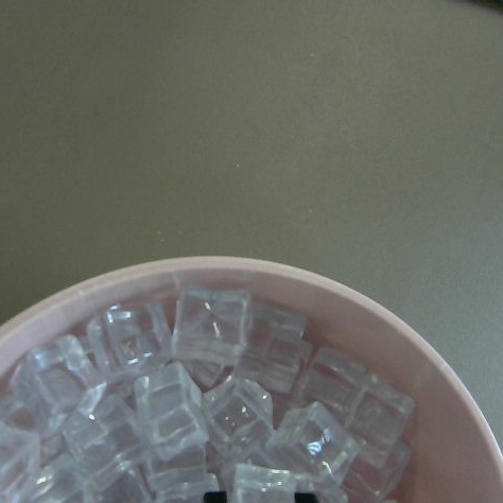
### Does a leftward nudge carry the pink bowl at (457, 469) away from the centre or toward the centre of the image?
toward the centre

### Moving sideways, through which edge could the pink bowl at (457, 469) leave the frame after the shorter trip: right or left?
right

